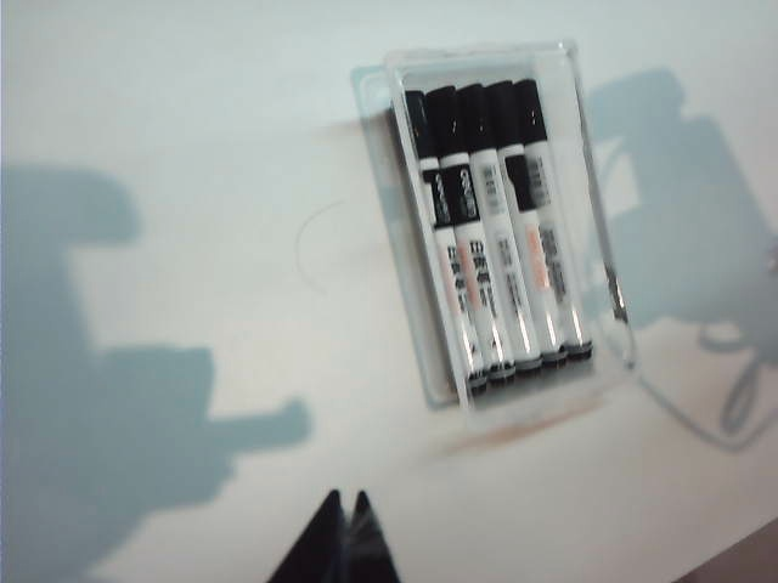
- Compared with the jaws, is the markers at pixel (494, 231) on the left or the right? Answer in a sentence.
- With the gripper as reference, the markers at pixel (494, 231) sit to the right.
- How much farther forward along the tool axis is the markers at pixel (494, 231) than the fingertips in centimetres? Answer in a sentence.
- Along the gripper's pointing direction, the markers at pixel (494, 231) lie ahead of the fingertips by 17.7 cm.
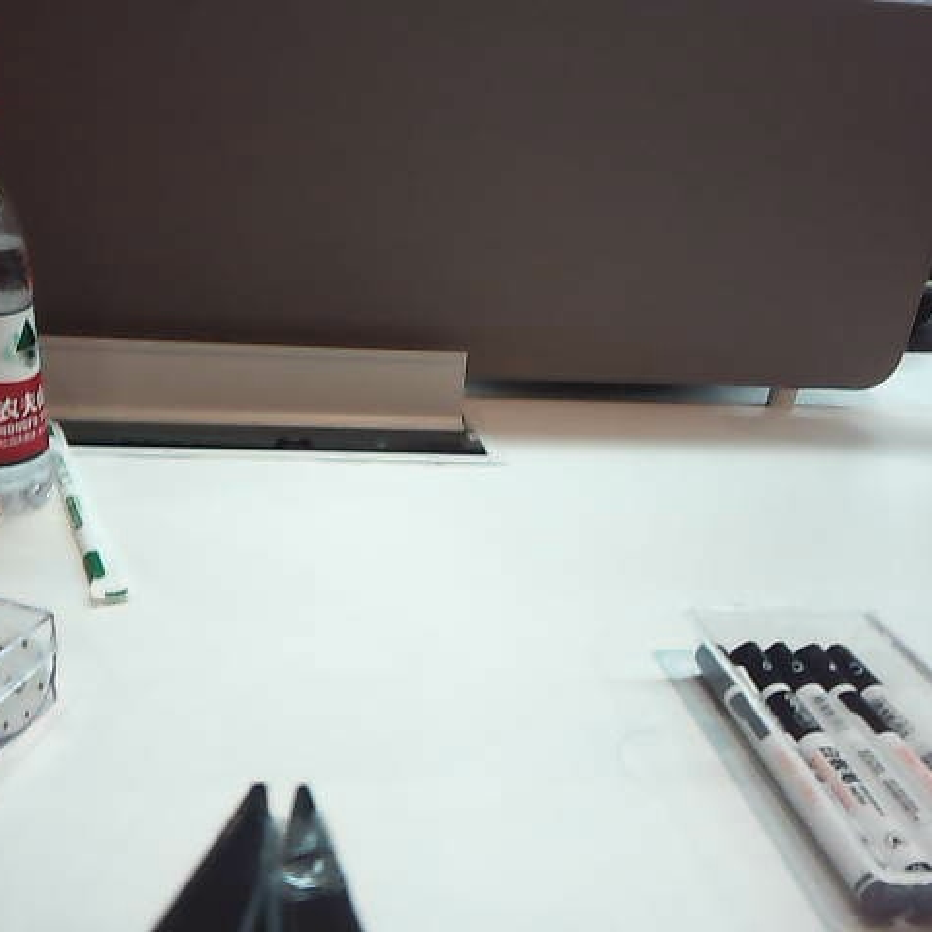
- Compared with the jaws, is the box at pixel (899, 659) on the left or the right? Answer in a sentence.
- With the gripper as reference, the box at pixel (899, 659) sits to the right.
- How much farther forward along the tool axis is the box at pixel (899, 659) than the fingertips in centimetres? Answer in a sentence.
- Along the gripper's pointing direction, the box at pixel (899, 659) lies ahead of the fingertips by 26.1 cm.
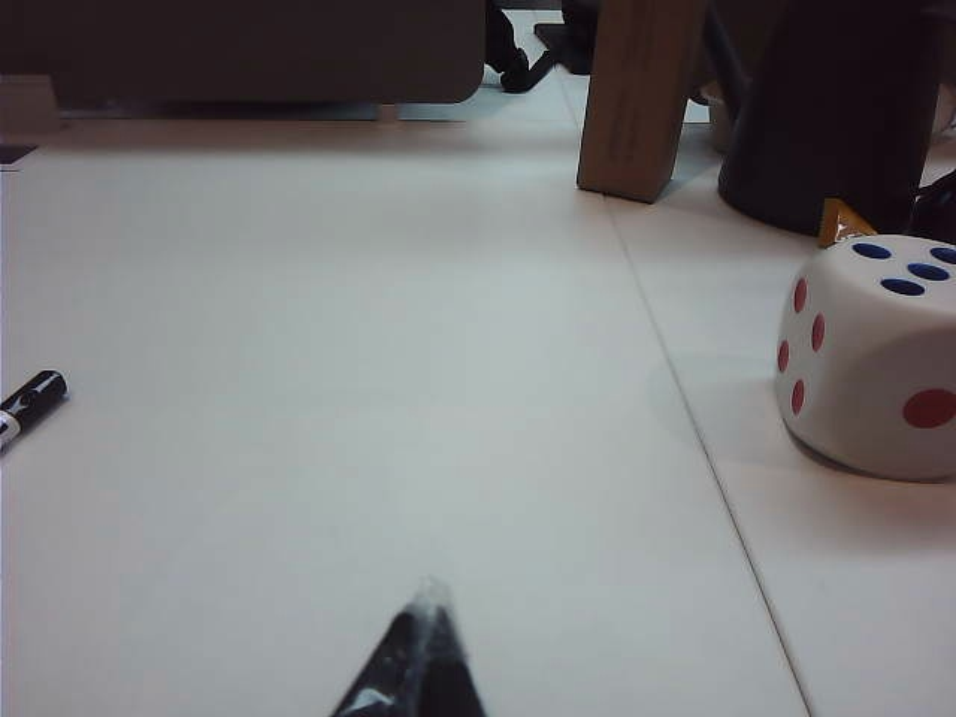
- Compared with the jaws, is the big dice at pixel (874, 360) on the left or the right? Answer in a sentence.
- With the gripper as reference, the big dice at pixel (874, 360) sits to the right.
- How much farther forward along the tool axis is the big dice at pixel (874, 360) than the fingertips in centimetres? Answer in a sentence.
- Along the gripper's pointing direction, the big dice at pixel (874, 360) lies ahead of the fingertips by 16.8 cm.
